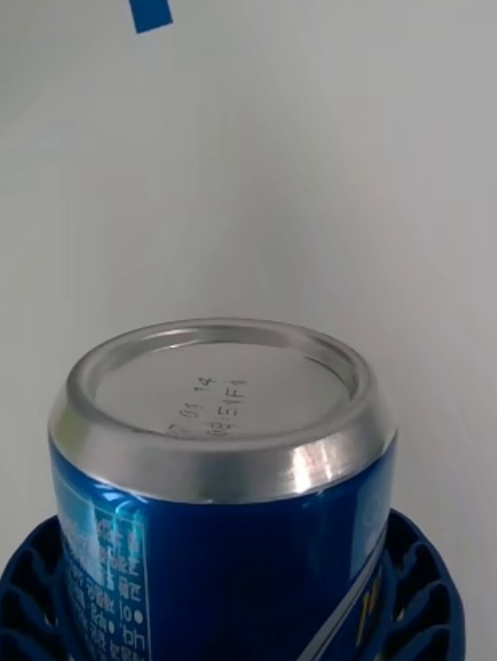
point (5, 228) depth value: 0.287 meters
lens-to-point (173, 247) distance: 0.277 meters
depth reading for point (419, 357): 0.257 meters
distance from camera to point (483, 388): 0.252 meters
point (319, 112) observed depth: 0.283 meters
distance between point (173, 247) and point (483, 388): 0.140 meters
